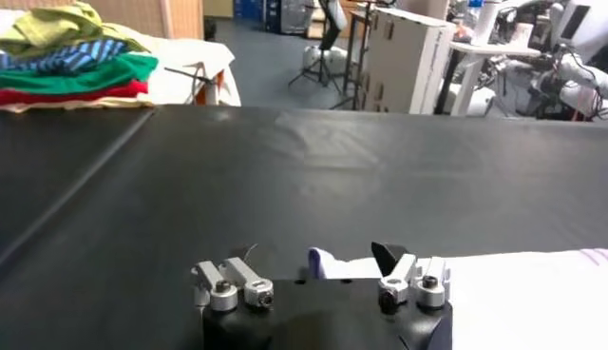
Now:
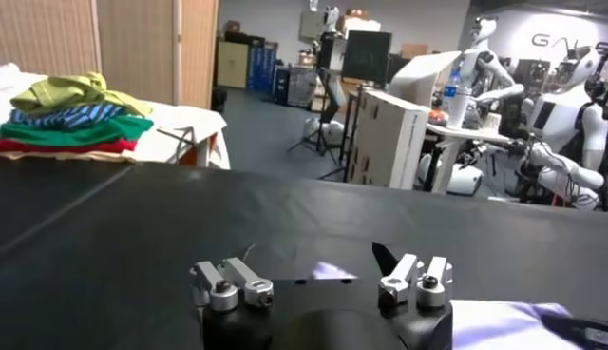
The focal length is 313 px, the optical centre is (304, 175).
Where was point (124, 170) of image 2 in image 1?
[145, 117]
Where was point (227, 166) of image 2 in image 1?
[238, 103]
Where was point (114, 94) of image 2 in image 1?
[112, 27]
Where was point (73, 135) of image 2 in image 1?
[78, 80]
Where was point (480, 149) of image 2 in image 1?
[498, 67]
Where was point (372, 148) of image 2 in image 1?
[388, 74]
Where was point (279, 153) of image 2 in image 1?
[281, 87]
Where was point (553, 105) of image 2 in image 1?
[587, 8]
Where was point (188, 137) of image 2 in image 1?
[200, 74]
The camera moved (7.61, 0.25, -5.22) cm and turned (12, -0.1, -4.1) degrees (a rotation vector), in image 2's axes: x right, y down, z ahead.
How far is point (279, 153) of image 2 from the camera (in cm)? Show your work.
In image 1: (281, 87)
Lens distortion: small
Without the rotation = (281, 87) rotated by (-12, 0.1, 4.1) degrees = (286, 153)
Disparity in x = 286 - 279 = 7 px, too small to triangulate
Depth by eye ≈ 337.9 cm
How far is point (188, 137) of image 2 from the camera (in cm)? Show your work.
In image 1: (200, 74)
Lens distortion: small
Without the rotation = (200, 74) rotated by (-12, 0.1, 4.1) degrees = (210, 136)
Disparity in x = 210 - 188 = 22 px
Pixels from centre = 210 - 304 = -94 px
Depth = (focal length * move right - pixels from centre * move ahead) / disparity = (313 * 7.61 - (-94) * (-5.22)) / 22 = (2381.93 - 490.68) / 22 = 1891.25 / 22 = 86.0 cm
